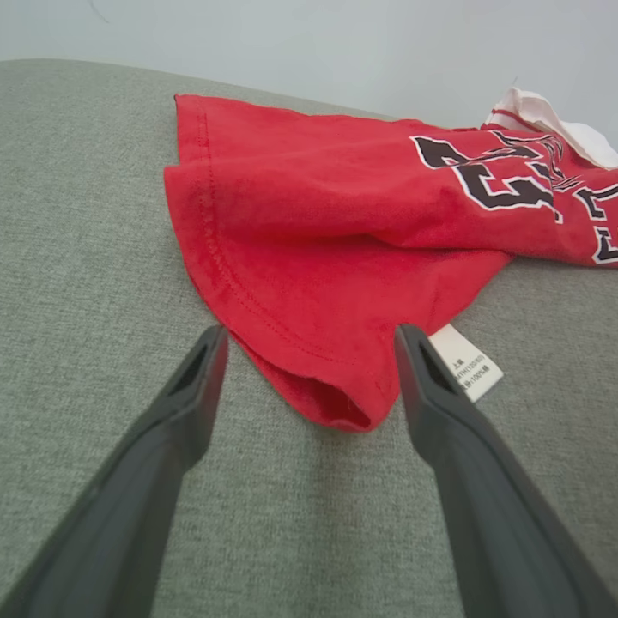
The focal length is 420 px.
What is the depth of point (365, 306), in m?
0.17
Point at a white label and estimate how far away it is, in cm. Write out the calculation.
Pixel: (475, 370)
Endpoints: (443, 326), (488, 389)
Size in pixels = sqrt((488 - 443)^2 + (389 - 326)^2) = 77 px
True size ≈ 3.1 cm
Distance from the camera = focal length * true size / size in pixels = 420 * 3.1 / 77 = 16.9 cm
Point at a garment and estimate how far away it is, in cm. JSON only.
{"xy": [353, 220], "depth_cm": 18.0}
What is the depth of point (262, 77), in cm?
54.9
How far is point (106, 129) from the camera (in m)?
0.26
